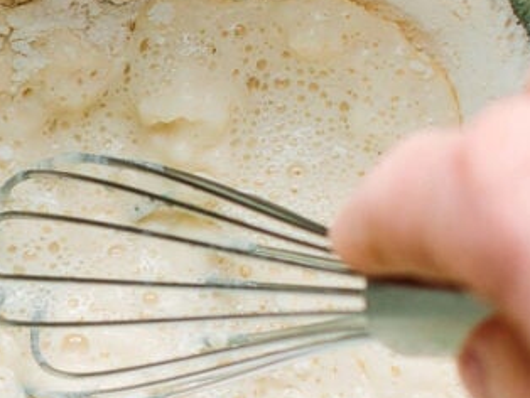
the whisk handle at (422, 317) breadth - 1.2 cm.
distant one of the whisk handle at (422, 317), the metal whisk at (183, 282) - The metal whisk.
